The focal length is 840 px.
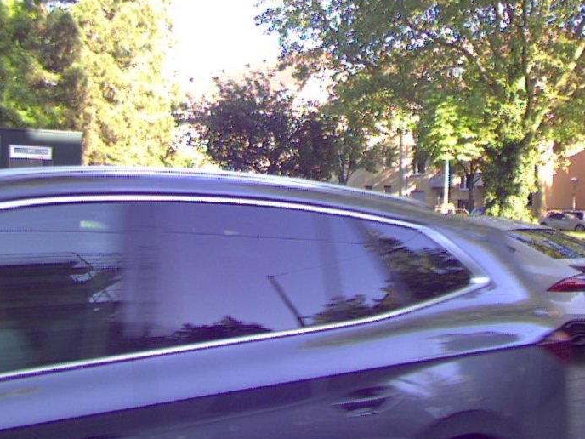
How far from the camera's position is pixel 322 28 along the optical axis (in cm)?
4473

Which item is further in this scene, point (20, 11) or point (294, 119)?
point (294, 119)

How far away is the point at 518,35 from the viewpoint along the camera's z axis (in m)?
35.9

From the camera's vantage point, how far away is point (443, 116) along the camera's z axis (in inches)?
1055

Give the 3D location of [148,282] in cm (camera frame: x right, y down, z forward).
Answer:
(-46, 19, 261)

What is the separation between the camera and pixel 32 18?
38.1 m

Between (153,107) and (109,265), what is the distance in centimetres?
3899

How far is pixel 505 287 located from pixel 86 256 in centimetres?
155

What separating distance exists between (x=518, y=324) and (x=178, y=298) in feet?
4.12

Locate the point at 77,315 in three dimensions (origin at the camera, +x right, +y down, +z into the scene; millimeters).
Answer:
(-832, 353, 3197)

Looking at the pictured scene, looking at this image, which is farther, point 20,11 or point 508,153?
point 508,153

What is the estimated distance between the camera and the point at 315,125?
50.6 m

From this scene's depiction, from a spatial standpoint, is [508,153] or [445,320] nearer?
[445,320]

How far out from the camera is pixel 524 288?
320 cm

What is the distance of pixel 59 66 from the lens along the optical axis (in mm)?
37302

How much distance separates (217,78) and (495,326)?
45933 mm

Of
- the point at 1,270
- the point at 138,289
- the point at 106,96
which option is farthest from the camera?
the point at 106,96

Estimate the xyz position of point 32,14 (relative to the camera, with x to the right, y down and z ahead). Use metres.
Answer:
(-12.11, -9.12, 38.13)

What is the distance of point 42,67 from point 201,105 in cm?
1181

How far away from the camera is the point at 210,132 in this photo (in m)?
53.8

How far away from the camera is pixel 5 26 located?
4296 centimetres

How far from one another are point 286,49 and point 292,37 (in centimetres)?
144

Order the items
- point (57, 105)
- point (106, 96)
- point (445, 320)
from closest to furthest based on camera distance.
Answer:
1. point (445, 320)
2. point (57, 105)
3. point (106, 96)
